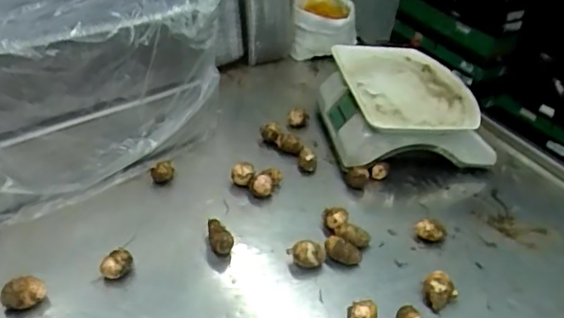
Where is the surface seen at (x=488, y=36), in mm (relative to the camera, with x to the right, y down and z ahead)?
(558, -331, 1411)

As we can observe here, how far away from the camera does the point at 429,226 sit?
2.601 ft

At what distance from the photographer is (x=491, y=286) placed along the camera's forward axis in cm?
74.6

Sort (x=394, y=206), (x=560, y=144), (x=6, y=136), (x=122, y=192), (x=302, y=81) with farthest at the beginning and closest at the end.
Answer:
(x=560, y=144), (x=302, y=81), (x=394, y=206), (x=122, y=192), (x=6, y=136)

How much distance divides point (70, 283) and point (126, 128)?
0.244 meters

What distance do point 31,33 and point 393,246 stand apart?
0.586 meters

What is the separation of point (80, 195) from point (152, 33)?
0.888 feet

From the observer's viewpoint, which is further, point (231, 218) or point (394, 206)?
point (394, 206)

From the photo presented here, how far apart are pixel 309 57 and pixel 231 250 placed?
59.1 centimetres

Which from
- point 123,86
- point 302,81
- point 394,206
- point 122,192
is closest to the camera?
point 123,86

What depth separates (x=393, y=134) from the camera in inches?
33.66

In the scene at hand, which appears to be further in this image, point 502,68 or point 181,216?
point 502,68

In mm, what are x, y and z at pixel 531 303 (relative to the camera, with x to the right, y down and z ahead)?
(347, 201, 728)

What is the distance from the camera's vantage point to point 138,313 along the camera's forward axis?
0.659 meters

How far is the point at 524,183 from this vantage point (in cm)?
94.4

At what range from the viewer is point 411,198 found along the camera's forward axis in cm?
92.5

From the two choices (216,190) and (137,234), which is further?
(216,190)

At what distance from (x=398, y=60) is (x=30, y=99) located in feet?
2.127

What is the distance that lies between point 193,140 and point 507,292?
54.9cm

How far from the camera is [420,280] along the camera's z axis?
2.451 ft

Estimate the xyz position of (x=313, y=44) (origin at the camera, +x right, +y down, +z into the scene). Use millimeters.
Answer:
(69, -254, 1161)

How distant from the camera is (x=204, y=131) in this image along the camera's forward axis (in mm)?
914

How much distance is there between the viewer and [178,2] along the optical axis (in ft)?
2.525
